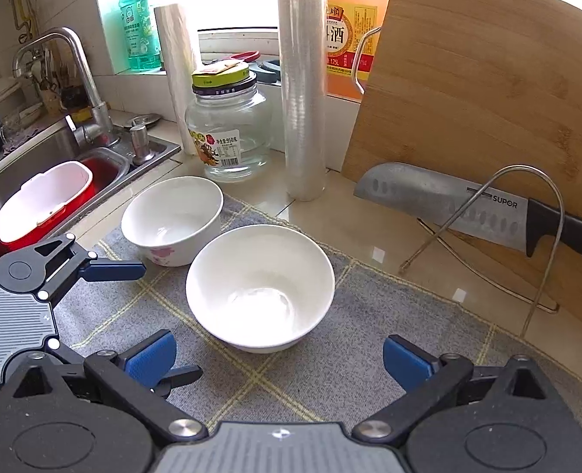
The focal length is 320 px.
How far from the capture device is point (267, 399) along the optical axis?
0.727 ft

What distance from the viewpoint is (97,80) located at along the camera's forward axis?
0.703 meters

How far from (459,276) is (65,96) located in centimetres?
104.9

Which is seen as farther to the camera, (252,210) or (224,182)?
(224,182)

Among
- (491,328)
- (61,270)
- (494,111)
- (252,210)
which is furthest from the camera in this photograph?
(252,210)

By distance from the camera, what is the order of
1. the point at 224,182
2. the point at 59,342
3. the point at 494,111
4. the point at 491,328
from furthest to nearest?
the point at 224,182 → the point at 491,328 → the point at 494,111 → the point at 59,342

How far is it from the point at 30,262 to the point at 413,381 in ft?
0.780

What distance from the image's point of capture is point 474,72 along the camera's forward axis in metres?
0.216

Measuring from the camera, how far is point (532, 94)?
18.8 centimetres

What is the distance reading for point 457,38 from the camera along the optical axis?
21.5 cm

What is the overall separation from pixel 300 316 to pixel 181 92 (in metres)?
0.365

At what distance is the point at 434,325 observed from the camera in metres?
0.260

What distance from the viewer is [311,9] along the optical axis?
242mm

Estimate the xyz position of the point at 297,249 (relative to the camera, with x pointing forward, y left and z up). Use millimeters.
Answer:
(268, -5, -10)

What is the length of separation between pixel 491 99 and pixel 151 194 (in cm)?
35.3

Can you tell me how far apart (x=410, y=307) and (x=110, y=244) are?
0.341 meters

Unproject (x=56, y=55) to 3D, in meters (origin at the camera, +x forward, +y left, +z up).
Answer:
(0.686, 0.720, 0.591)

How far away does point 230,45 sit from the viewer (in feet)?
1.796

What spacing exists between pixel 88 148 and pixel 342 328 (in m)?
0.610

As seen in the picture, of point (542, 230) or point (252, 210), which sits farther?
point (252, 210)

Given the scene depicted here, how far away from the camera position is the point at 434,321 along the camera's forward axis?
0.863 ft

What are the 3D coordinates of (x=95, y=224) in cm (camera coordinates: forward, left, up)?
(38.4, 26.7, 2.1)

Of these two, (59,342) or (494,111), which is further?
(494,111)
